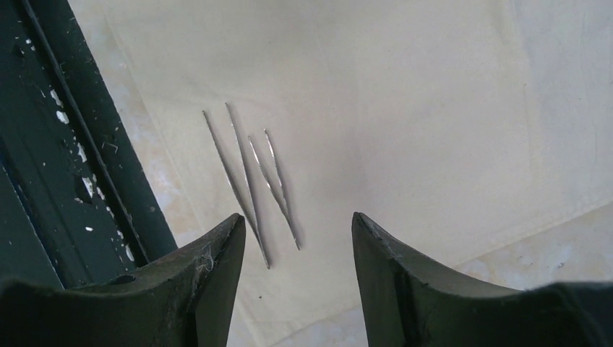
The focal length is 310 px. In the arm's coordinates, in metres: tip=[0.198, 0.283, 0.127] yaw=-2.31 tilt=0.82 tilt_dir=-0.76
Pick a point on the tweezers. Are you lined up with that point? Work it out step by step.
Tweezers: at (251, 217)
Where the gripper would land if it went straight down: (297, 193)
Error right in the image ≈ -0.038 m
Error up in the image ≈ -0.021 m
Image right, in the arm's axes = (cos(yaw), sin(yaw)) = (cos(-2.31), sin(-2.31)) = (-0.674, -0.739)
Image up, in the arm's axes = (-sin(yaw), cos(yaw)) = (0.739, -0.674)
Move = error right × image right + error up × image up = -0.038 × (-0.674, -0.739) + (-0.021) × (0.739, -0.674) = (0.010, 0.042) m
Target = tip + move = (0.198, 0.283) + (0.010, 0.042) = (0.208, 0.325) m
Length of the move = √(0.010² + 0.042²) = 0.043 m
Lined up (within 0.02 m)? 0.043 ≥ 0.02, so no
